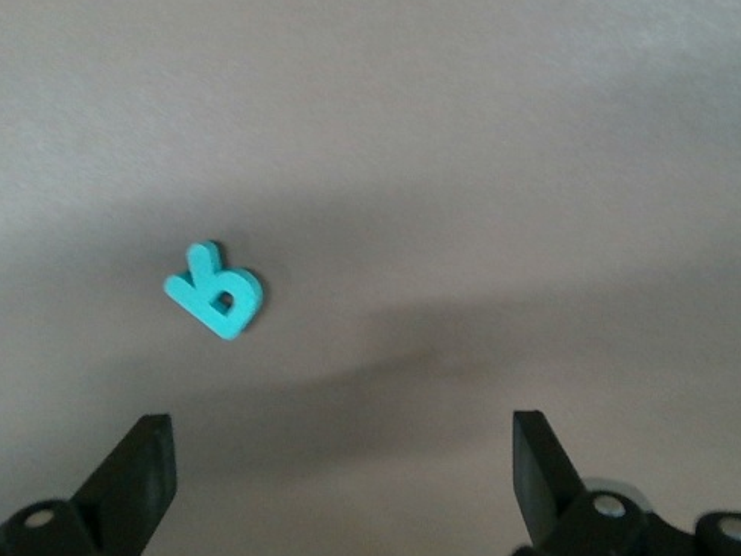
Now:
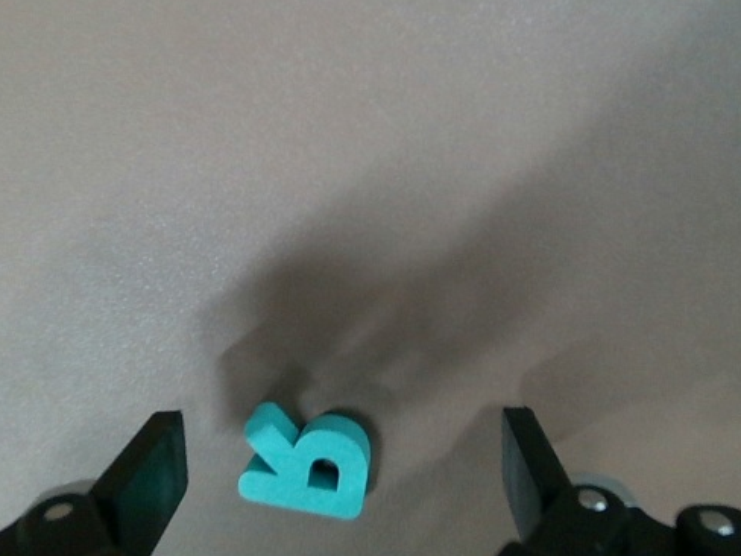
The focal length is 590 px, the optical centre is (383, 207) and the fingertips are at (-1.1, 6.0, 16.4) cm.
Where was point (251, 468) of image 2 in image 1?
[179, 275]
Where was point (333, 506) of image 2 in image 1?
[218, 325]
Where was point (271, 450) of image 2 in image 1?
[199, 271]
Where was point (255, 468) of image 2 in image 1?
[182, 276]
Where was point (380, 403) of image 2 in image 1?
[280, 279]
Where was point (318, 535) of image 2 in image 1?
[199, 339]
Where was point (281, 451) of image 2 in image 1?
[204, 275]
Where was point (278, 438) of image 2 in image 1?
[207, 265]
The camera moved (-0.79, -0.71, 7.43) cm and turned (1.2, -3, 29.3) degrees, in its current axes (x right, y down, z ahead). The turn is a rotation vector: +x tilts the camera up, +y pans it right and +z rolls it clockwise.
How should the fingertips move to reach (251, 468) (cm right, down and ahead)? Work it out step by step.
Match in image 1: (179, 275)
Lens distortion: small
Without the rotation = (179, 275) rotated by (-1.2, 3, -29.3) degrees = (272, 369)
Parallax in y = 369 - 468 = -99 px
Pixels from centre = 369 - 207 = 162 px
Depth = (focal length · move down - pixels from centre · move ahead) / parallax = (590 · (-0.71) - 162 · 7.43) / (-99) = (-418.9 - 1203.66) / (-99) = -1622.56 / (-99) = 16.4 cm
Right of the camera = (x - centre x) · depth / focal length = (251 - 383) · 16.4 / 590 = -3.7 cm
Down from the camera = (y - centre y) · depth / focal length = (468 - 207) · 16.4 / 590 = 7.3 cm
From the fingertips = (right, down, depth) - fingertips = (-3.7, 7.3, 16.4) - (-1.1, 6.0, 16.4) = (-2.6, 1.3, 0.0) cm
Between the fingers? maybe
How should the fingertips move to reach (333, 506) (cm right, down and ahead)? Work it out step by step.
Match in image 1: (218, 325)
Lens distortion: small
Without the rotation = (218, 325) rotated by (-1.2, 3, -29.3) degrees = (330, 394)
Parallax in y = 394 - 506 = -112 px
Pixels from centre = 394 - 207 = 187 px
Depth = (focal length · move down - pixels from centre · move ahead) / parallax = (590 · (-0.71) - 187 · 7.43) / (-112) = (-418.9 - 1389.41) / (-112) = -1808.31 / (-112) = 16.1 cm
Right of the camera = (x - centre x) · depth / focal length = (333 - 383) · 16.1 / 590 = -1.4 cm
Down from the camera = (y - centre y) · depth / focal length = (506 - 207) · 16.1 / 590 = 8.2 cm
From the fingertips = (right, down, depth) - fingertips = (-1.4, 8.2, 16.1) - (-1.1, 6.0, 16.4) = (-0.3, 2.2, -0.3) cm
Between the fingers? no
